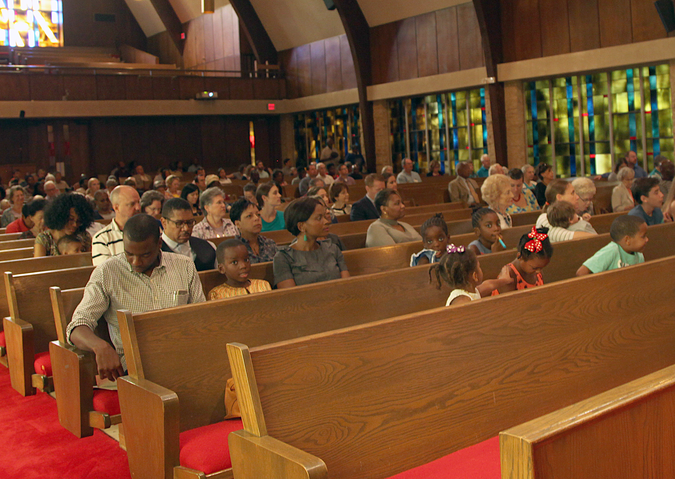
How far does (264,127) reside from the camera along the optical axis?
19.2m

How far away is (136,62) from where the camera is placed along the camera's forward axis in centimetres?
2112

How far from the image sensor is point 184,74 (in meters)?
18.2

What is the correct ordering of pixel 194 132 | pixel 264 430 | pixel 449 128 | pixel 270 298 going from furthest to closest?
1. pixel 194 132
2. pixel 449 128
3. pixel 270 298
4. pixel 264 430

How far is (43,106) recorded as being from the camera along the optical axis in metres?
15.3

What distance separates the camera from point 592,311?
108 inches

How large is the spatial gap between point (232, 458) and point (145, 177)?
48.1 ft

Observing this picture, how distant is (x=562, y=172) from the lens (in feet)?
42.4

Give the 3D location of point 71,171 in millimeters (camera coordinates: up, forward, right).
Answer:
(1710, 17016, -6650)

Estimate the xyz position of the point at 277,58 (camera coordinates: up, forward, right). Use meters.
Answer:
(4.92, 18.52, -1.64)

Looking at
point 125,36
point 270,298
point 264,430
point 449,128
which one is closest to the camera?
point 264,430

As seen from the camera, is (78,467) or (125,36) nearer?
(78,467)

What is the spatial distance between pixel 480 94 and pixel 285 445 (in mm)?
13027

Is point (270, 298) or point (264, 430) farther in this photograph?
point (270, 298)

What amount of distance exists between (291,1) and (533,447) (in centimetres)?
1656

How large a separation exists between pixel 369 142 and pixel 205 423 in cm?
1353

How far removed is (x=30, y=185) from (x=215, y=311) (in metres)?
11.3

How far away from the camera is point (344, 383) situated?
6.79 feet

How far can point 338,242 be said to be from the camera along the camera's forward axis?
426 cm

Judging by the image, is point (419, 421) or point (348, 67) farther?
point (348, 67)

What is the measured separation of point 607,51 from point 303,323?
10265mm

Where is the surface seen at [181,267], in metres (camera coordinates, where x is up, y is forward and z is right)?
(-0.13, 3.20, -0.74)

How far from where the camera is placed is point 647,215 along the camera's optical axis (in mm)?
5391
